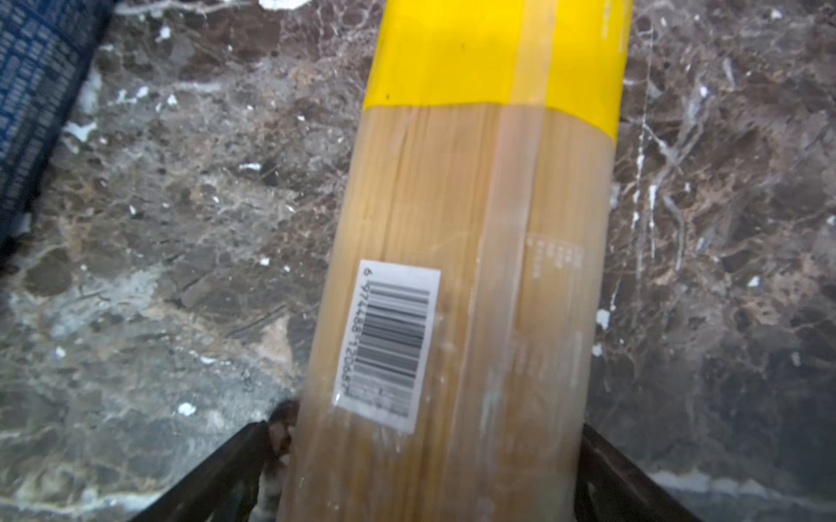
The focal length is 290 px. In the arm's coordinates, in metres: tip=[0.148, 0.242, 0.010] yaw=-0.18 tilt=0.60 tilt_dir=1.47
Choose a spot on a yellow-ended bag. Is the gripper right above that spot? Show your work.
Yellow-ended bag: at (475, 203)
Going straight down, the gripper lands at: (411, 437)
Error right in the image ≈ 0.019 m
Error up in the image ≈ 0.065 m
Image right, in the arm's axes = (cos(yaw), sin(yaw)) = (cos(-0.18), sin(-0.18)) = (0.984, -0.179)
Image up, in the arm's axes = (-sin(yaw), cos(yaw)) = (0.179, 0.984)
Move = error right · image right + error up · image up = 0.019 · (0.984, -0.179) + 0.065 · (0.179, 0.984) = (0.030, 0.061) m
Goal = tip + move = (0.148, 0.242) + (0.030, 0.061) = (0.178, 0.303) m
Length of the move = √(0.030² + 0.061²) = 0.068 m
Lined up (within 0.02 m)? 0.068 ≥ 0.02, so no
